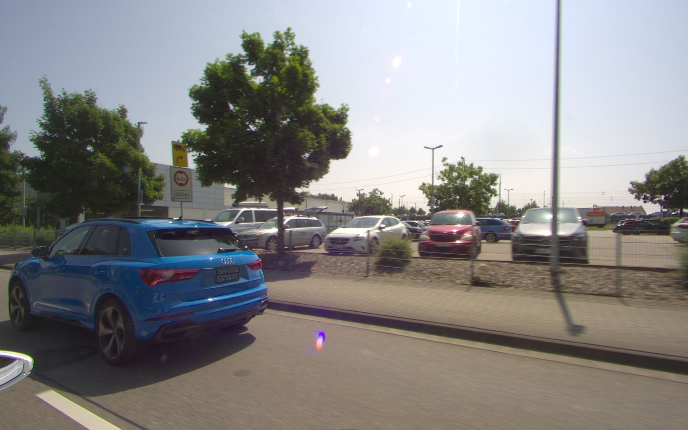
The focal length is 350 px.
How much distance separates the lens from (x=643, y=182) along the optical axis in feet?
122

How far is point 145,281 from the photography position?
3.53 metres

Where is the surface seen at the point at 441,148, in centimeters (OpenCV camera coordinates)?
(683, -496, 2469)

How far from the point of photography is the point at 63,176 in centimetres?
1677

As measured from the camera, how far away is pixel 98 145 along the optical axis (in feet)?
59.8

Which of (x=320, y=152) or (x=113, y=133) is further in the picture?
(x=113, y=133)

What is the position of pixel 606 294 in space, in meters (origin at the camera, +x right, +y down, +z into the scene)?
(4.73, 1.27, 6.34)

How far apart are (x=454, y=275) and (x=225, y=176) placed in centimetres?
763

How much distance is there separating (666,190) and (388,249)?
3918 cm

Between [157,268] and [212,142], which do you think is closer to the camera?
[157,268]

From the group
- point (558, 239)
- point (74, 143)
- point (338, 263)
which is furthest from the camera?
point (74, 143)

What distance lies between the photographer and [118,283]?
3.78 meters

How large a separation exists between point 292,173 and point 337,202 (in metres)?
66.2

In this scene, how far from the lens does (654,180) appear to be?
36082mm

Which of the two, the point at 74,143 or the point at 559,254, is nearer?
the point at 559,254

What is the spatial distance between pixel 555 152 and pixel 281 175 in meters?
7.10

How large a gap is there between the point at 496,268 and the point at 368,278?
3020mm

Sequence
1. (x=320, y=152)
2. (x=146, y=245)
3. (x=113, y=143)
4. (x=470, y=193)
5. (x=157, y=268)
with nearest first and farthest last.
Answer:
(x=157, y=268)
(x=146, y=245)
(x=320, y=152)
(x=113, y=143)
(x=470, y=193)

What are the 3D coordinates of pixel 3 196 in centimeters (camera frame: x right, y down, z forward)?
(-2772, -192, 2857)

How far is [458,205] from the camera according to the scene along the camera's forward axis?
30.7 meters

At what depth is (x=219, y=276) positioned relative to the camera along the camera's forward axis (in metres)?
3.42

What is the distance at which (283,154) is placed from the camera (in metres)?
10.7

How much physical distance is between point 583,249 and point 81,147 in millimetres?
19993
